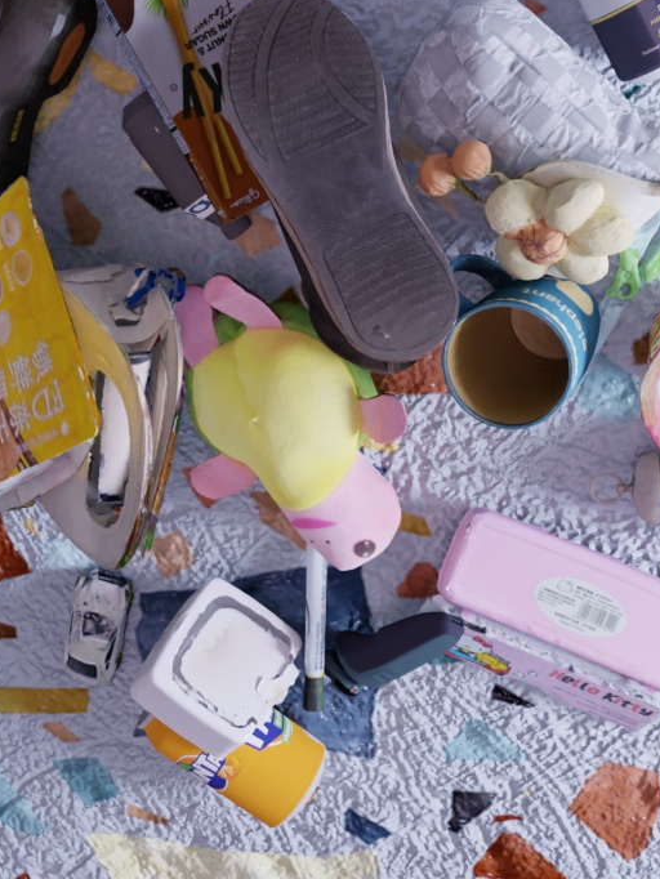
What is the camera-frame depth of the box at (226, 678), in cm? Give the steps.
Edge pixels: (266, 607), (176, 733)
True size across the line of sight ≈ 11.7 cm
Size in the image = √((266 - 176)² + (733 - 607)²) = 155 px
Focal length ≈ 1180 px
Depth = focal length · true size / size in the image = 1180 · 11.7 / 155 = 89.1 cm
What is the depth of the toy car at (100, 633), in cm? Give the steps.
Edge pixels: (109, 570), (86, 682)
True size across the line of sight ≈ 9.3 cm
Size in the image = √((109 - 86)² + (682 - 570)²) = 114 px
Depth = focal length · true size / size in the image = 1180 · 9.3 / 114 = 96.3 cm
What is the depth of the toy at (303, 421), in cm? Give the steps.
Edge pixels: (188, 287), (376, 557)
True size across the line of sight ≈ 22.9 cm
Size in the image = √((376 - 188)² + (557 - 287)²) = 329 px
Depth = focal length · true size / size in the image = 1180 · 22.9 / 329 = 82.1 cm
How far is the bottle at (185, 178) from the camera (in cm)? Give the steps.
Edge pixels: (126, 105), (234, 239)
True size across the line of sight ≈ 11.5 cm
Size in the image = √((234 - 126)² + (239 - 105)²) = 172 px
Depth = focal length · true size / size in the image = 1180 · 11.5 / 172 = 78.9 cm
